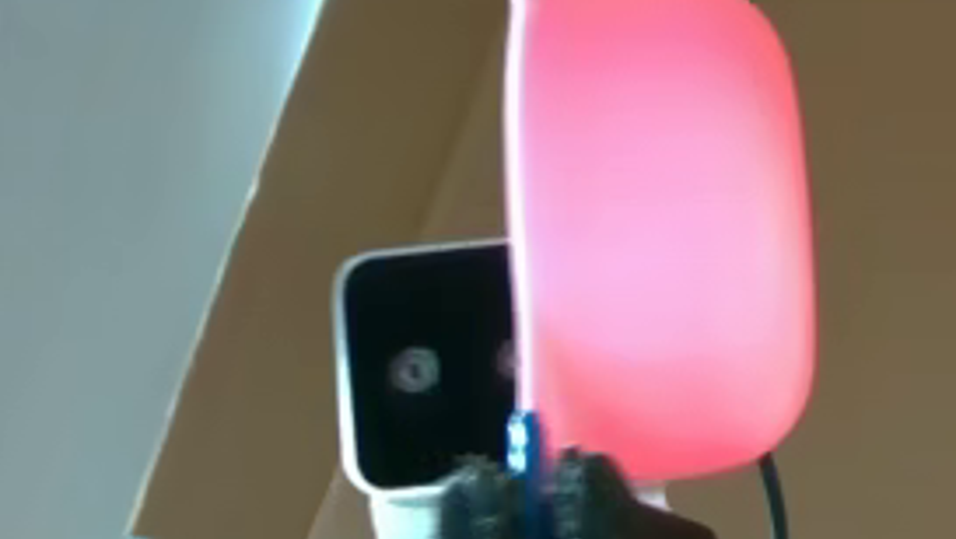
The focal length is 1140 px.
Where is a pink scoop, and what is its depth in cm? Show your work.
Location: (656, 173)
Edge pixels: (513, 231), (807, 217)
Span in pixels = √((807 − 513)² + (231 − 217)²) = 294 px
True span ≈ 3.5 cm
Distance from the camera = focal length × true span ÷ span in pixels = 1140 × 3.5 ÷ 294 = 13.6 cm
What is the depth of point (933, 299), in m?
0.850
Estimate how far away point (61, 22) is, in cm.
222.2
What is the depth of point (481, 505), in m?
0.099
